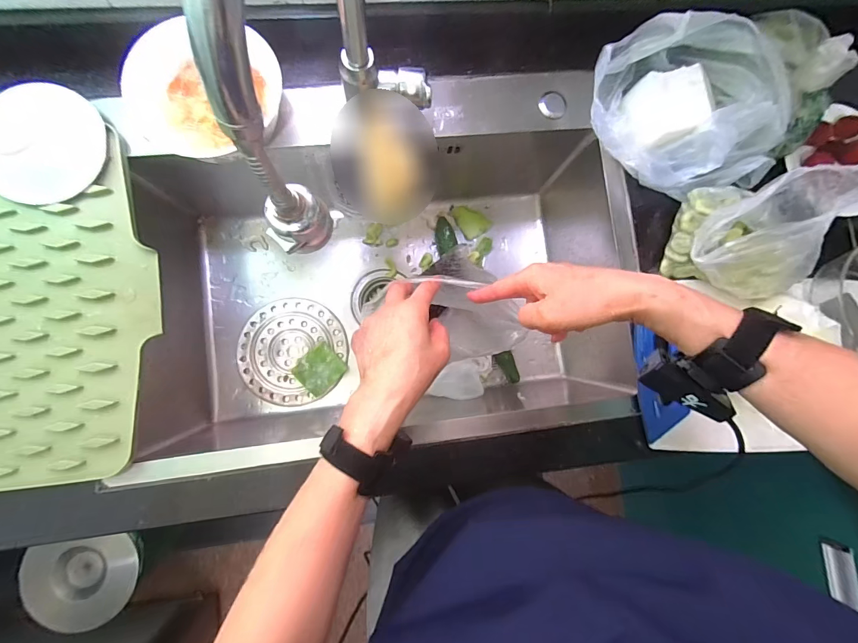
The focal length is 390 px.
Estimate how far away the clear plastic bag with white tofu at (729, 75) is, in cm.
46.8
